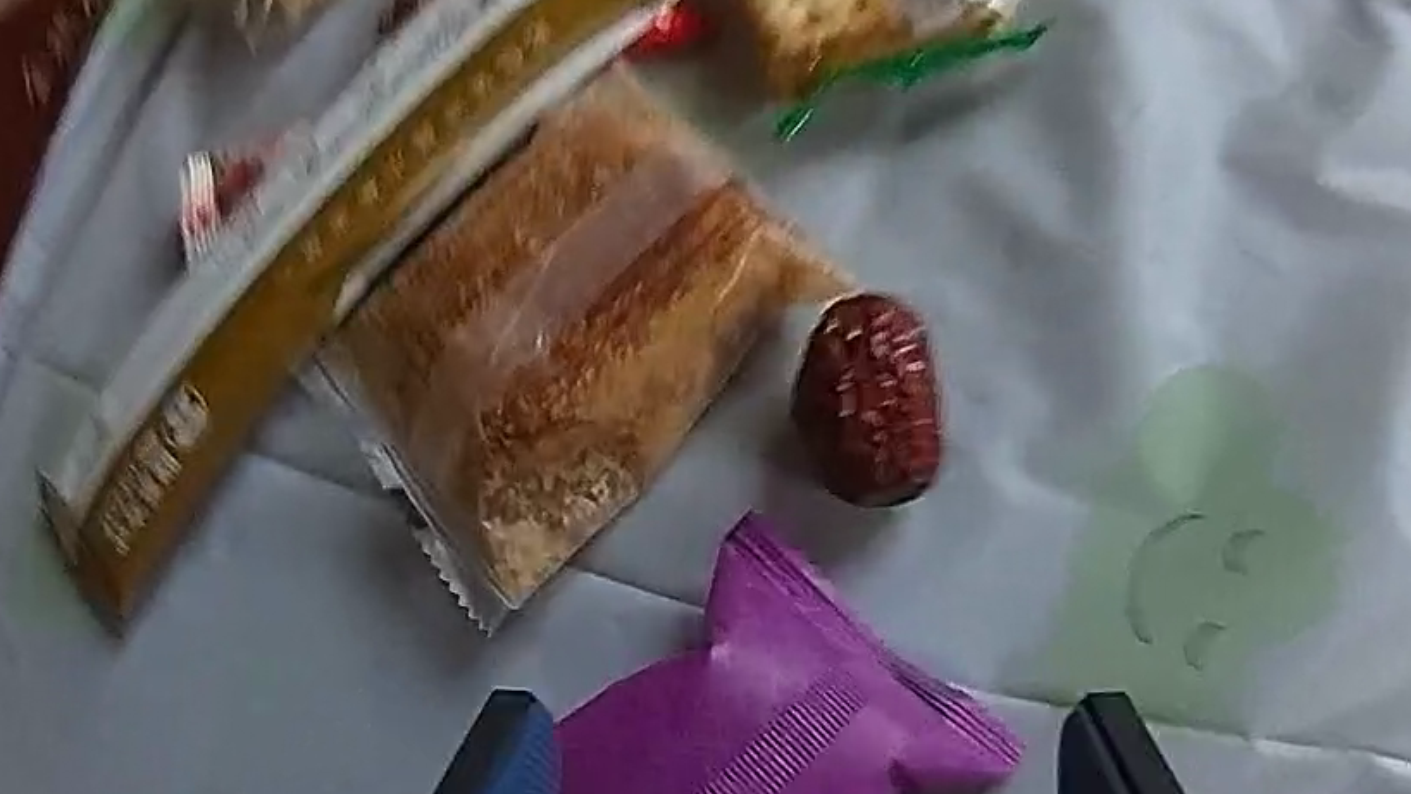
Q1. Suppose the long gold-and-white bar near (366, 243) moved straight down the image without any sideways drift. Would it end up in the left half of the frame?
A1. yes

Q2. Looking from the camera, on which side of the long gold-and-white bar near (366, 243) would you find the red date near (869, 398), left or right?
A2. right

Q3. If the photo were rotated 90 degrees clockwise, which would be further right: the red date near (869, 398) or the long gold-and-white bar near (366, 243)?
A3. the long gold-and-white bar

